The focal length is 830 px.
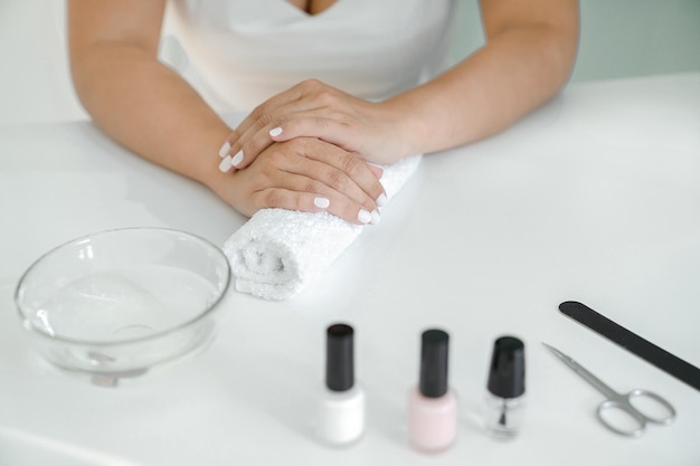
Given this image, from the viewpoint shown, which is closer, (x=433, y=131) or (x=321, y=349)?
(x=321, y=349)

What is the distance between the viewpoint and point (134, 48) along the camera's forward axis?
110cm

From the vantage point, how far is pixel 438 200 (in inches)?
36.4

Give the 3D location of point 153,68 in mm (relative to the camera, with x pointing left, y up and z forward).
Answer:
(251, 210, 1062)

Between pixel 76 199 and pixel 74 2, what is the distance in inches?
13.8

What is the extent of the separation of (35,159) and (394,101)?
0.44m

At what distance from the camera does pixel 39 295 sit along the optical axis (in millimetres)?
681

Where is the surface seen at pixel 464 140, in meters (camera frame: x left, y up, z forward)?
(-0.14, 0.11, 1.03)

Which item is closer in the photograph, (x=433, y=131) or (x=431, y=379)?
(x=431, y=379)

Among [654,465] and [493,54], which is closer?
[654,465]

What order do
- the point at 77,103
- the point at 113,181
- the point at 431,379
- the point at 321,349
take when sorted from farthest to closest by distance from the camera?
the point at 77,103 → the point at 113,181 → the point at 321,349 → the point at 431,379

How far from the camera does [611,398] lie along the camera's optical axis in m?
0.64

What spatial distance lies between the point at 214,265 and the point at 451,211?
306 mm

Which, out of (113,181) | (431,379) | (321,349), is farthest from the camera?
(113,181)

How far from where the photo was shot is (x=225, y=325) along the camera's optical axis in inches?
28.8

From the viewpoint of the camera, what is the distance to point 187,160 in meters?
0.96

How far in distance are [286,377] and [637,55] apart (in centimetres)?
117

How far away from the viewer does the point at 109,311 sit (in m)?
0.71

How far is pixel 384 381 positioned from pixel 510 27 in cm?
64

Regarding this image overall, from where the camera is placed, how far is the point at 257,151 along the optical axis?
0.91 m

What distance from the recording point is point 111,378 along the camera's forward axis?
2.06ft

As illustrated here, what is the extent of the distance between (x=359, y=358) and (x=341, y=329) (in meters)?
0.11

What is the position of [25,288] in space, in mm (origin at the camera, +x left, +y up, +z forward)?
(261, -45, 668)
